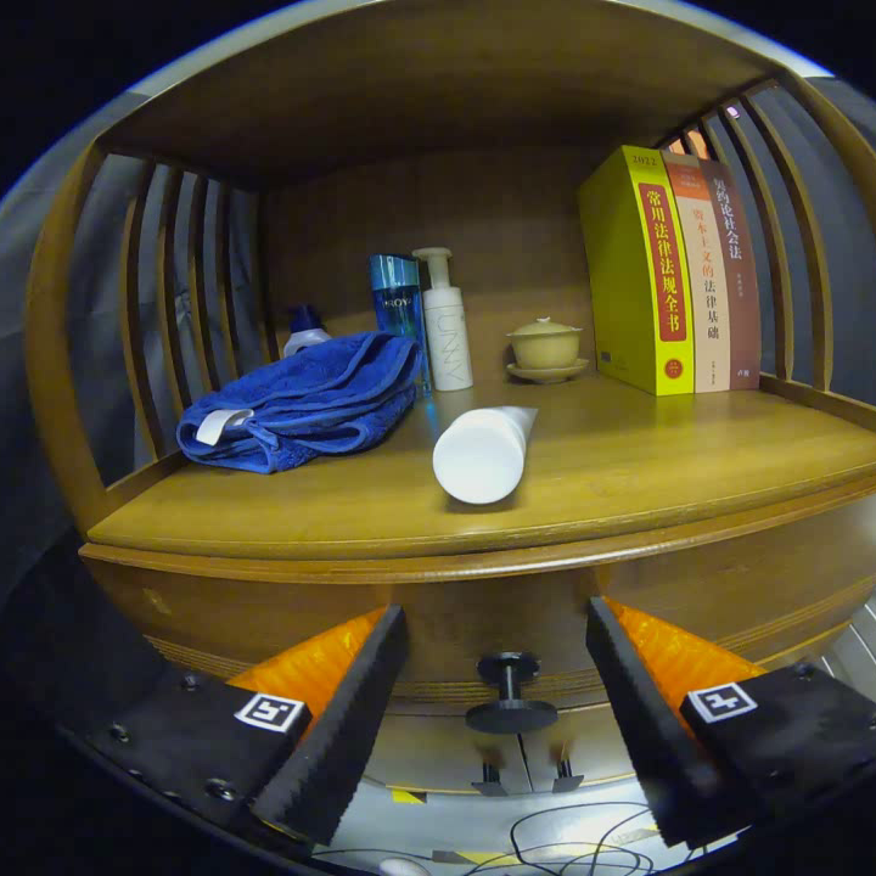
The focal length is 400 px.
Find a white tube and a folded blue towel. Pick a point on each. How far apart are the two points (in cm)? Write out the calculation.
White tube: pixel (483, 453), depth ≈ 16.8 cm
Folded blue towel: pixel (307, 402), depth ≈ 25.0 cm
Offset in the image plane ≈ 12.9 cm
Depth offset = 25.0 - 16.8 = 8.2 cm
Straight-line distance = sqrt(offset in the image plane^2 + depth offset^2) = sqrt(12.9^2 + 8.2^2) = 15.3 cm
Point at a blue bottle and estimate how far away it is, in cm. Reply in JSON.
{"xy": [394, 302], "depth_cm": 39.3}
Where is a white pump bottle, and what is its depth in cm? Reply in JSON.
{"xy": [447, 321], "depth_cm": 42.5}
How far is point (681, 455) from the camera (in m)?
0.209
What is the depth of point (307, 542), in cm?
16.2
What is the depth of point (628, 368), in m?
0.392
